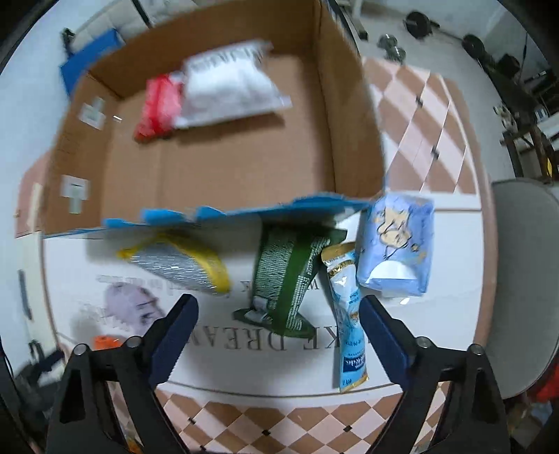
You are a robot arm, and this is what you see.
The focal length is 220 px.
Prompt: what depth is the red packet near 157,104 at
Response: Roughly 0.19 meters

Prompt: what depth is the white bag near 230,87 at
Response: Roughly 0.17 meters

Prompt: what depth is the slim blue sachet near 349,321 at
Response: Roughly 0.19 meters

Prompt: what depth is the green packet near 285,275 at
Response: Roughly 0.19 meters

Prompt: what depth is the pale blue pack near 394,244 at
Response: Roughly 0.18 meters

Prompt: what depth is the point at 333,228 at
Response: Roughly 0.20 meters

